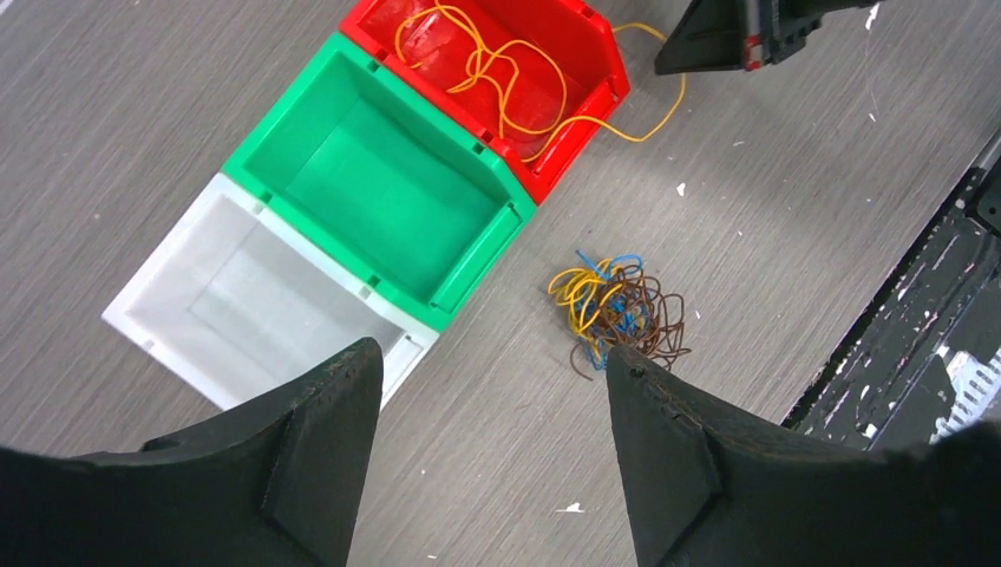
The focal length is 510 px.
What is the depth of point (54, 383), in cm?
39.5
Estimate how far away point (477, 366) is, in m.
0.417
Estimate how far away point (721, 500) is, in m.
0.071
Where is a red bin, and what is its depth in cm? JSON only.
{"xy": [557, 24], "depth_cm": 37.1}
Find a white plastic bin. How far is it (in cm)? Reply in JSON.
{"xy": [241, 307], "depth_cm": 40.4}
